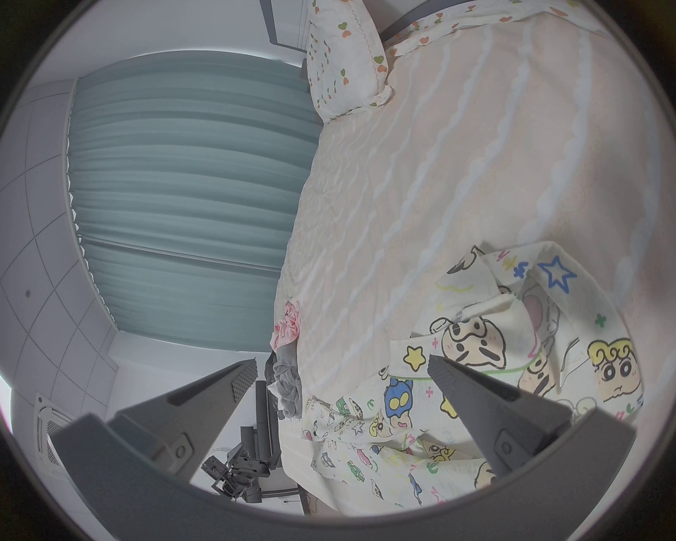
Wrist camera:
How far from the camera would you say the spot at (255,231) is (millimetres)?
Estimated at 1483 millimetres.
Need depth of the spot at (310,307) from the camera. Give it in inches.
Close to 22.7 inches.
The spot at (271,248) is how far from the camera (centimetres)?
I'd estimate 161.9 centimetres.
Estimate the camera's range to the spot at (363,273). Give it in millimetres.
The spot at (363,273) sits about 314 millimetres away.
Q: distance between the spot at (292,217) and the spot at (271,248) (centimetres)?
Roughly 36.4 centimetres in a straight line.
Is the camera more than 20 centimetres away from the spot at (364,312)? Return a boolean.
True
